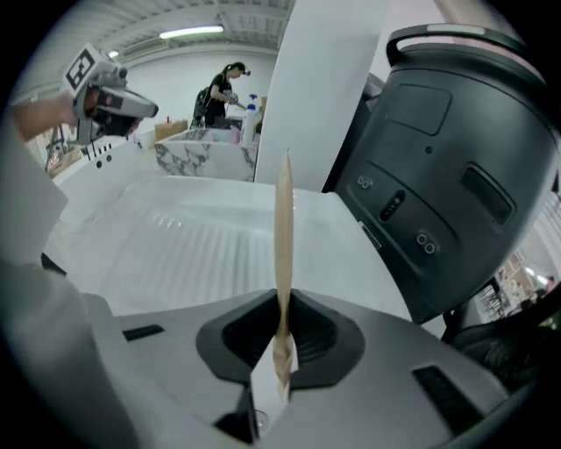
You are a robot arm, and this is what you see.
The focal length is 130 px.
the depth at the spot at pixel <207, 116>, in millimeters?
1240 mm.
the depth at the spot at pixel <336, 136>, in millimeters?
337 mm.
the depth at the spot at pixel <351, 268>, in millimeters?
184 mm.
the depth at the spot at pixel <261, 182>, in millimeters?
418 mm.
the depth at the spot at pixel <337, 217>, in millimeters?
267 mm.
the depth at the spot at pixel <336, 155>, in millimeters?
381 mm.
